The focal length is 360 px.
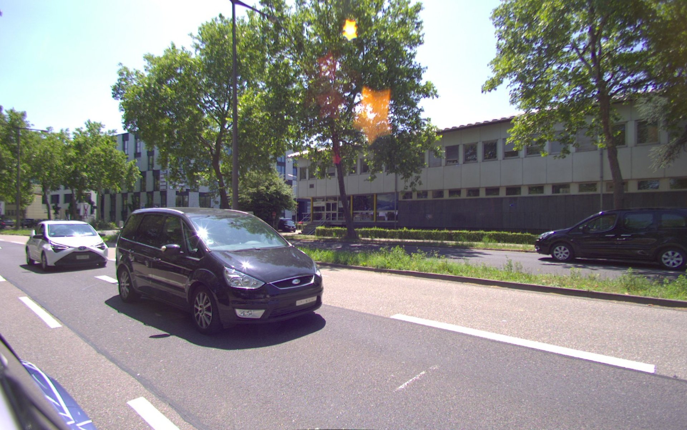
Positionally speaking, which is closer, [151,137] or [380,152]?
[380,152]

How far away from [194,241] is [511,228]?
2471 centimetres

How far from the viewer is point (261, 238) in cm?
638

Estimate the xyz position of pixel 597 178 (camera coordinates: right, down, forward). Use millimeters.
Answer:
(16209, -2142, 22364)

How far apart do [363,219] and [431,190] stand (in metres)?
8.32

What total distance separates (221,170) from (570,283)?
33.8 m

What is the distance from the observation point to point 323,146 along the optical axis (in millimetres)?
26607

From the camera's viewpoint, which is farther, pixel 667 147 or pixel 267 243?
pixel 667 147

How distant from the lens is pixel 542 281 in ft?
24.4

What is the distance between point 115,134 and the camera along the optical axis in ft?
199

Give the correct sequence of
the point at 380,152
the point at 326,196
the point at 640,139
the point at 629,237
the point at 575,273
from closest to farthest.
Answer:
the point at 575,273 < the point at 629,237 < the point at 380,152 < the point at 640,139 < the point at 326,196

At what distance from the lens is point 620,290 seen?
6.72 metres

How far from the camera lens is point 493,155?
3020 cm

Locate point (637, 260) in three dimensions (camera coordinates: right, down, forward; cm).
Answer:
(888, 134, 1058)

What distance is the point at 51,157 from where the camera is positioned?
45184mm

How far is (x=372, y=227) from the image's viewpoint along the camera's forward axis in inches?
1368

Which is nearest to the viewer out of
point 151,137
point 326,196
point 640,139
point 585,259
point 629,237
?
point 629,237

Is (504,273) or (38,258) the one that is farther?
(38,258)

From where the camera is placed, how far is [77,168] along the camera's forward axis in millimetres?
52965

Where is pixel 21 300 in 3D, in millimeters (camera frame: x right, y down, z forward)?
(-5938, 1583, 6696)

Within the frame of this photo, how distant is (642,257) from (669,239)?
0.80 m

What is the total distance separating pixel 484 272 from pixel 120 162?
187ft

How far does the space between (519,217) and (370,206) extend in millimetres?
16024
